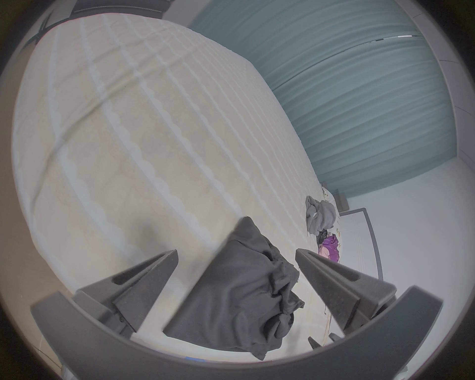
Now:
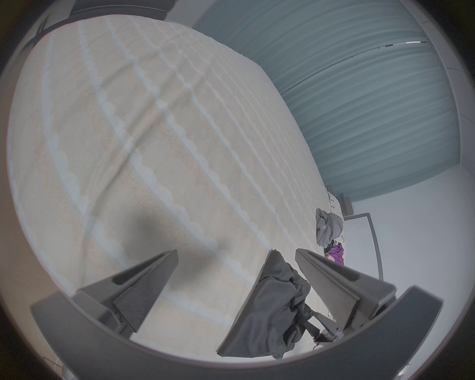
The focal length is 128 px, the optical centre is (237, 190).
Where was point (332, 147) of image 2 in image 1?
[326, 141]
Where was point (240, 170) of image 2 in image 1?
[207, 130]
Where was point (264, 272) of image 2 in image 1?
[230, 238]
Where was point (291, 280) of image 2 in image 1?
[267, 254]
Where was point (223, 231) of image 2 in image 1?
[176, 177]
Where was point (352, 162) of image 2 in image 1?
[346, 156]
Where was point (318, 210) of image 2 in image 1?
[309, 197]
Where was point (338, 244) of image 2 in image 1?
[332, 235]
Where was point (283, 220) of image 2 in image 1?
[261, 191]
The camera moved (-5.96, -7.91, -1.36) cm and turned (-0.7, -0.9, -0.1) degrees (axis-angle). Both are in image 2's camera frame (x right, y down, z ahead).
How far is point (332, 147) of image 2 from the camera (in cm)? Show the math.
Match in image 1: (326, 141)
Lens distortion: too large to triangulate
Depth by eye ≈ 124.5 cm
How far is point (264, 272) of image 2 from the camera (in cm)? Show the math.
Match in image 1: (230, 238)
Lens distortion: too large to triangulate
Depth by eye ≈ 21.2 cm
